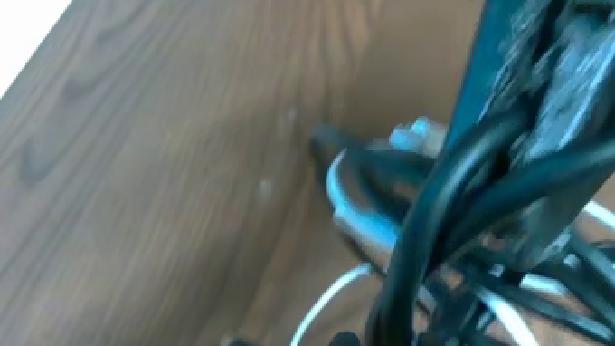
[request] How far away does the spot at 232,102 sit from the point where this was shot, in centimetres?
[reply] ~53.1 cm
[request] I want to know how far the spot at 326,339 is from the camera. (in centimetres)
[reply] ~39.0 cm
[request] Compared with the spot at 136,174, is the spot at 301,323 farther from the camera? True or false?
[reply] False
[request] does the spot at 127,13 sit further than 100 cm away from the lens
True or false?
[reply] False
